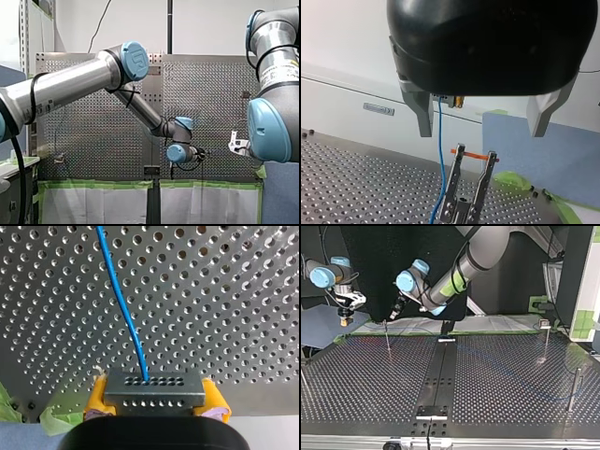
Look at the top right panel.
The clip post located at (460, 209) closer than the spot at pixel (578, 107)?
A) No
B) Yes
=> B
what is distance between the clip post located at (460, 209) and the spot at pixel (386, 99)
A) 59 cm
B) 90 cm
=> B
which one is more distant the spot at pixel (500, 123) or the spot at pixel (495, 188)
A) the spot at pixel (495, 188)
B) the spot at pixel (500, 123)
=> B
Distance of the spot at pixel (495, 188) relative to the spot at pixel (382, 43)?
A) 86 cm
B) 411 cm
C) 188 cm
=> A
